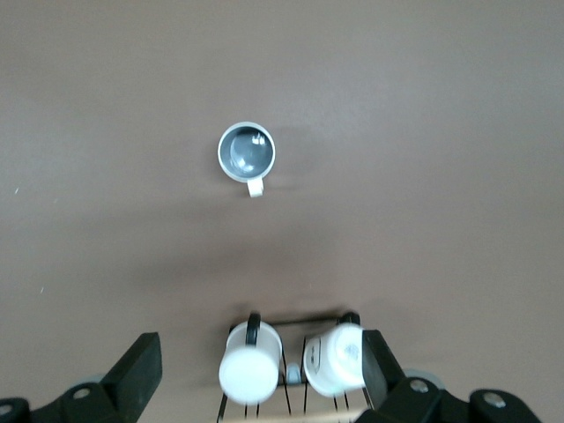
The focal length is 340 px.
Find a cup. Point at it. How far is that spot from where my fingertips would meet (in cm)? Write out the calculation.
Where the fingertips would meet: at (261, 337), depth ≈ 16.4 cm
Cup: at (249, 367), depth ≈ 48.3 cm
Ahead = object depth - fingertip depth = 48.3 - 16.4 = 31.9 cm
Right of the fingertips ≈ -3.8 cm
Down from the fingertips ≈ 16.1 cm
Distance = √(ahead² + right² + down²) = √(31.9² + (-3.8)² + 16.1²) = 35.9 cm
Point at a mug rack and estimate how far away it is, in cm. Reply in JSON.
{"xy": [293, 407], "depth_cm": 62.0}
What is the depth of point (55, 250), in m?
0.61
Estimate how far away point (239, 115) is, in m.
0.57
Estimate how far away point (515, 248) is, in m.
0.61
